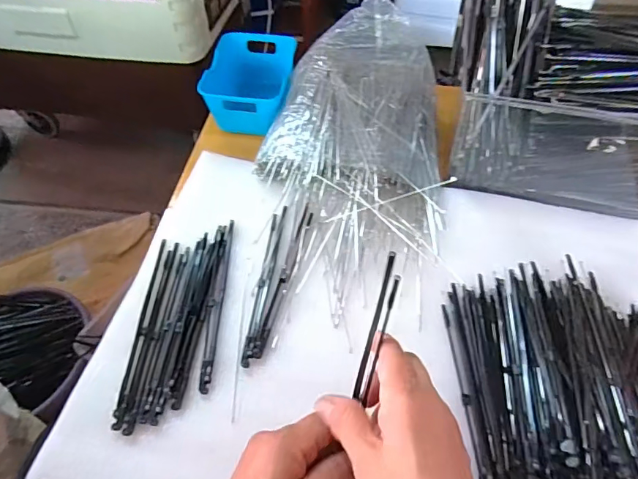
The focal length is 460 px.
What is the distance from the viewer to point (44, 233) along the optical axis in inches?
46.51

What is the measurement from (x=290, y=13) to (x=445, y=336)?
2010 millimetres

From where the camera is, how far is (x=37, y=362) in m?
0.84

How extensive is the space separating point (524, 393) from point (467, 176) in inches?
9.83

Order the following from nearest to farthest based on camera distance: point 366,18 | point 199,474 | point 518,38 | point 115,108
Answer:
1. point 199,474
2. point 518,38
3. point 366,18
4. point 115,108

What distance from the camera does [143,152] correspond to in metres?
1.31

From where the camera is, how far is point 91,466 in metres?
0.35

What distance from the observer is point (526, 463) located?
333 mm

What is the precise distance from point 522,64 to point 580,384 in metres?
0.32

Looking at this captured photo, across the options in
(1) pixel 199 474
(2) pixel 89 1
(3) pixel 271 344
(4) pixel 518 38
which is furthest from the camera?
(2) pixel 89 1

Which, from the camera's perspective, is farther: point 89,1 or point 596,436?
point 89,1

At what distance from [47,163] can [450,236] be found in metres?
1.26

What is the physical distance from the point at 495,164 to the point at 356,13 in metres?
0.27

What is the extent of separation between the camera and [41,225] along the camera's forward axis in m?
1.19

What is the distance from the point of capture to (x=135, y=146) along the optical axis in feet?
4.34

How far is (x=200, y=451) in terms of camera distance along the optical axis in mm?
365

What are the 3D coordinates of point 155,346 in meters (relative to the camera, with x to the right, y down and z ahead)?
(-0.147, 0.095, 0.412)

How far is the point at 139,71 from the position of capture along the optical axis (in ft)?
3.62

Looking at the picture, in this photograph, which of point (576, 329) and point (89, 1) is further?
point (89, 1)

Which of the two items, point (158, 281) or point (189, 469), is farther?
point (158, 281)

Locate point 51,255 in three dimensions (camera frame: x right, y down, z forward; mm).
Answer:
(-604, 37, 1038)

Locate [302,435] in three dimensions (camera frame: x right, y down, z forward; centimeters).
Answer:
(-1.0, 12.4, 29.1)

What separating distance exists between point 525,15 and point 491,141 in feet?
0.41
